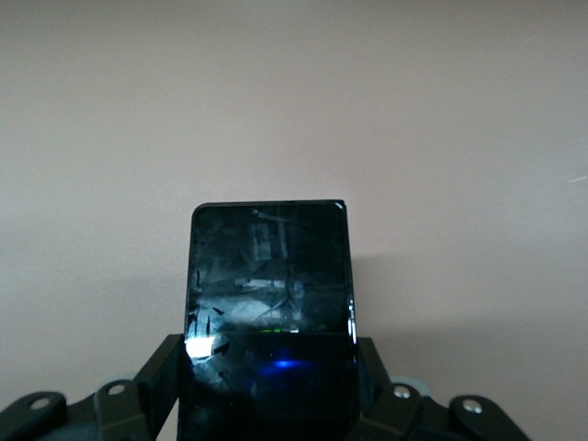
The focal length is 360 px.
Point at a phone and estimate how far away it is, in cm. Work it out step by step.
Location: (270, 365)
Endpoints: (185, 320), (354, 320)
Apparent size = 354 - 185 = 169 px
Actual size ≈ 7.3 cm
Depth = focal length · actual size / apparent size = 360 · 7.3 / 169 = 15.6 cm
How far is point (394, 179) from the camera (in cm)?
30.7
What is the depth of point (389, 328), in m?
0.29
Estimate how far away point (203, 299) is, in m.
0.16
